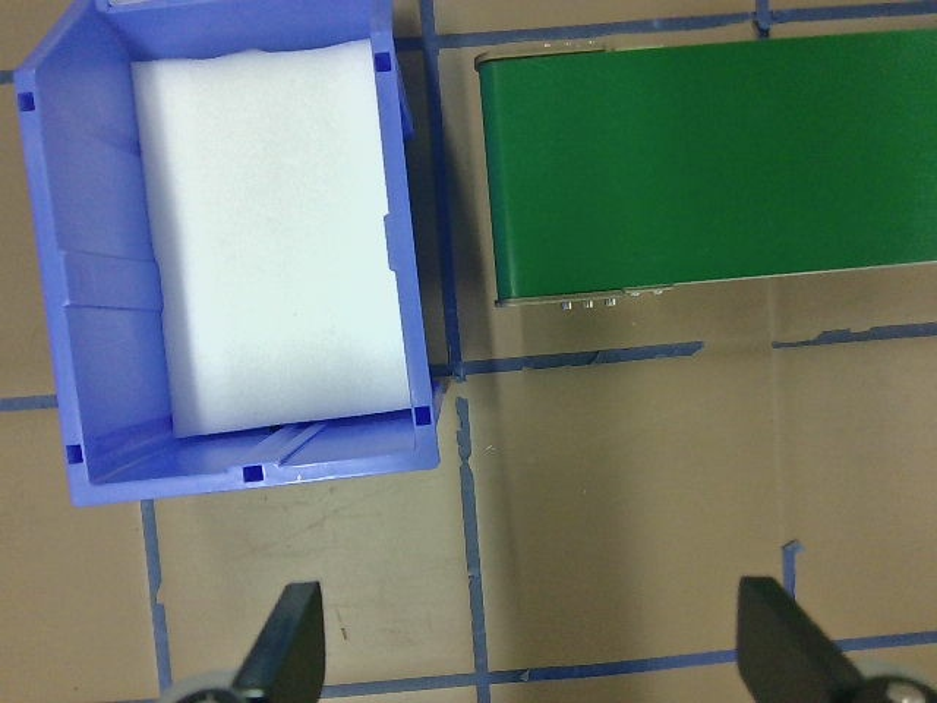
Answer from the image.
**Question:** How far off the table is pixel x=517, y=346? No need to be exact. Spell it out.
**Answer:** Zero centimetres

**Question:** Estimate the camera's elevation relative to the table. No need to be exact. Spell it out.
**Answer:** Fifty centimetres

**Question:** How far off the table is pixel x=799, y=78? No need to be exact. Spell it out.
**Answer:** Seven centimetres

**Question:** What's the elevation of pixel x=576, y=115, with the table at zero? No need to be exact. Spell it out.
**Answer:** Seven centimetres

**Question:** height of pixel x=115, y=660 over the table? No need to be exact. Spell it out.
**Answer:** Zero centimetres

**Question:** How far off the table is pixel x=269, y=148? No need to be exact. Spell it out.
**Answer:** Four centimetres

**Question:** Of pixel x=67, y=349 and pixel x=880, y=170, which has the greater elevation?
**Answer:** Pixel x=67, y=349

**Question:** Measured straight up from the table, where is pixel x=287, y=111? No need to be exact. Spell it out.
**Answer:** Four centimetres

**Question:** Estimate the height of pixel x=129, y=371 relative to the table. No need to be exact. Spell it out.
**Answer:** Eight centimetres

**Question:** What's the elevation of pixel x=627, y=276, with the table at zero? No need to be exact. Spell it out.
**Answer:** Seven centimetres

